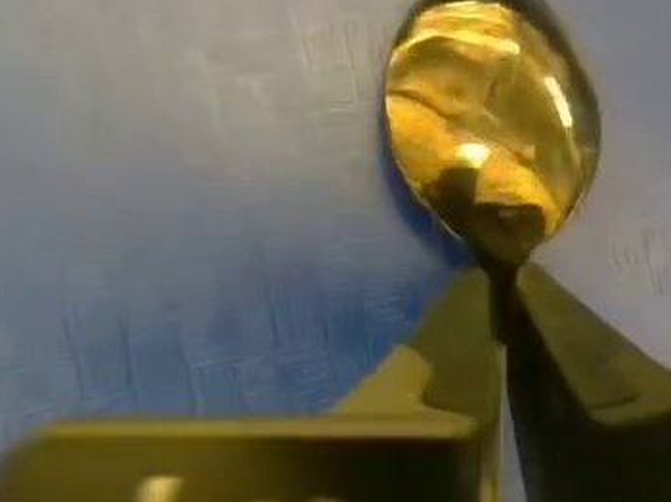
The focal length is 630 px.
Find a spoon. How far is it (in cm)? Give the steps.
Location: (490, 126)
Edges: (408, 14), (573, 207)
Span in pixels = √((573 − 408)² + (207 − 14)²) = 254 px
Physical span ≈ 4.7 cm
Depth = focal length × physical span ÷ span in pixels = 630 × 4.7 ÷ 254 = 11.7 cm
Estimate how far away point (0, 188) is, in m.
0.101
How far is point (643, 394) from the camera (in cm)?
6.3
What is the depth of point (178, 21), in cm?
10.7
